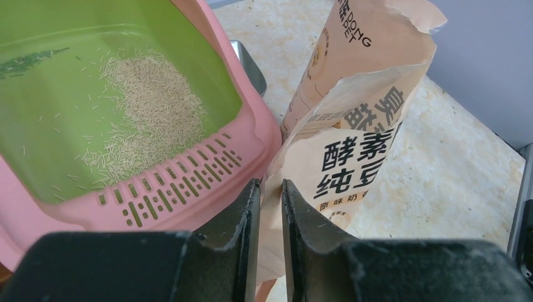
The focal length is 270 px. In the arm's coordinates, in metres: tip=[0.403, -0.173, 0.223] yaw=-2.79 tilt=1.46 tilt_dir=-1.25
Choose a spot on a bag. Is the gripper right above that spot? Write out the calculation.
Bag: at (374, 48)
Going straight down, the gripper lands at: (270, 186)
Gap right in the picture: about 0.065 m
Gap up in the picture: about 0.096 m
Picture right, in the arm's axes = (cos(yaw), sin(yaw)) = (cos(-2.79), sin(-2.79)) = (-0.939, -0.344)
Picture up, in the arm's axes = (-sin(yaw), cos(yaw)) = (0.344, -0.939)
Move = gap right * picture right + gap up * picture up = 0.065 * (-0.939, -0.344) + 0.096 * (0.344, -0.939) = (-0.028, -0.113) m
New position = tip + move = (0.403, -0.173) + (-0.028, -0.113) = (0.375, -0.286) m
Length of the move = sqrt((-0.028)^2 + (-0.113)^2) = 0.116 m
Lined up (within 0.02 m)? 0.116 >= 0.02, so no
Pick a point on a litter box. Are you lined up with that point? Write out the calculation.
Litter box: at (171, 197)
Going straight down, the gripper lands at: (270, 186)
Gap right in the picture: about -0.064 m
Gap up in the picture: about 0.033 m (as if seen from straight overhead; perspective puts the point's pixel below the landing spot)
Picture right, in the arm's axes = (cos(yaw), sin(yaw)) = (cos(-2.79), sin(-2.79)) = (-0.939, -0.344)
Picture up, in the arm's axes = (-sin(yaw), cos(yaw)) = (0.344, -0.939)
Move = gap right * picture right + gap up * picture up = -0.064 * (-0.939, -0.344) + 0.033 * (0.344, -0.939) = (0.071, -0.009) m
New position = tip + move = (0.403, -0.173) + (0.071, -0.009) = (0.474, -0.182) m
Length of the move = sqrt(0.071^2 + (-0.009)^2) = 0.072 m
Lined up (within 0.02 m)? 0.072 >= 0.02, so no
